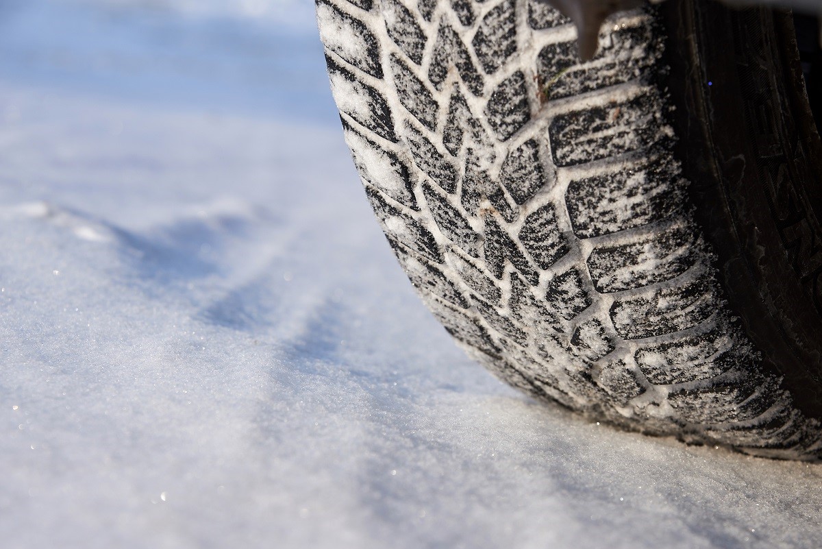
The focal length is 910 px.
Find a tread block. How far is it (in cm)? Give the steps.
Location: (625, 198)
Edge pixels: (568, 214), (682, 181)
Span in the image = √((682 − 568)² + (214 − 181)²) = 119 px
Physical span ≈ 4.6 cm
Depth = focal length × physical span / span in the image = 910 × 4.6 / 119 = 35.2 cm
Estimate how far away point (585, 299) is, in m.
0.394
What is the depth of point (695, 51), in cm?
34.0
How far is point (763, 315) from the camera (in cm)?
38.2
